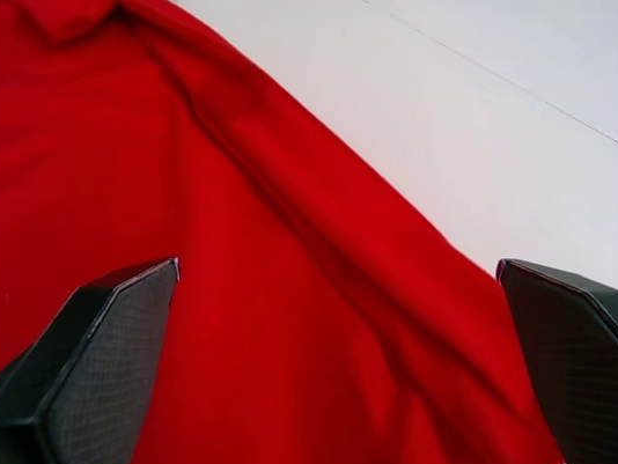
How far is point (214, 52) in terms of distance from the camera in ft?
0.746

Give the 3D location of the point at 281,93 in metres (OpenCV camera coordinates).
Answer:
(-0.013, -0.067, 0.217)

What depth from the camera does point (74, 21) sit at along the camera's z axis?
0.236 m

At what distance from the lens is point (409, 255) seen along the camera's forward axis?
0.169m

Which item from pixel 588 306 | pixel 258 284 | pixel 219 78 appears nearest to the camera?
pixel 588 306

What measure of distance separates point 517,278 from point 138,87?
20.7cm

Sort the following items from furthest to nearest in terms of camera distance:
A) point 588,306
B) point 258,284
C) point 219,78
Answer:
point 219,78, point 258,284, point 588,306

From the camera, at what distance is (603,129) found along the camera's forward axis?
292 millimetres

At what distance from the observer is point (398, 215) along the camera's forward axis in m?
0.182

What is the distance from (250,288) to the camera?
16.2cm

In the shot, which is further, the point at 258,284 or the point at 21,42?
the point at 21,42

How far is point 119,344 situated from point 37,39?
23.6cm

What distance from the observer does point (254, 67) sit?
22.2 centimetres

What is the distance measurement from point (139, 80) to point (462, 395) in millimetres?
209

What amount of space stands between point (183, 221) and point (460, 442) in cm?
12.2

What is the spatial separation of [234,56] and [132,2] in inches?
2.79

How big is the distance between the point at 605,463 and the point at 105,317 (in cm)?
7.7

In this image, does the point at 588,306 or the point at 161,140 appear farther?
the point at 161,140

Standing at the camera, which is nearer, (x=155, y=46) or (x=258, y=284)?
(x=258, y=284)

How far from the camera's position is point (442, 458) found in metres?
0.130

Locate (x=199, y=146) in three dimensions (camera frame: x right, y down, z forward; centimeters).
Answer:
(-5.0, -3.9, 20.9)

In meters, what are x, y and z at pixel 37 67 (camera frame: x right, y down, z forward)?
(-0.137, -0.083, 0.228)

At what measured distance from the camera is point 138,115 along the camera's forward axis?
0.712 feet
